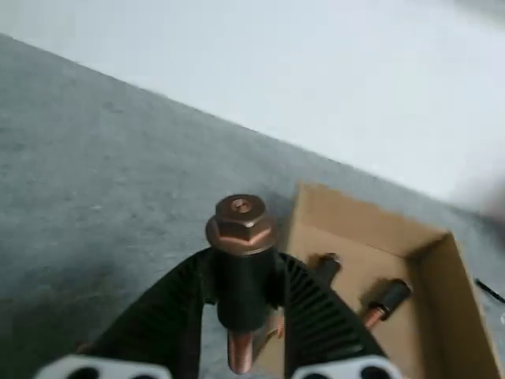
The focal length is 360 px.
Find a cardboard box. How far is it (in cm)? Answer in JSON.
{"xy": [435, 337], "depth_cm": 28.5}
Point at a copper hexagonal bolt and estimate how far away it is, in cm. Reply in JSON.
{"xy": [241, 229], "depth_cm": 10.7}
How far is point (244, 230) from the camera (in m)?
0.107
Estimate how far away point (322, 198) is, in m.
0.313
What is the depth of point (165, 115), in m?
0.426
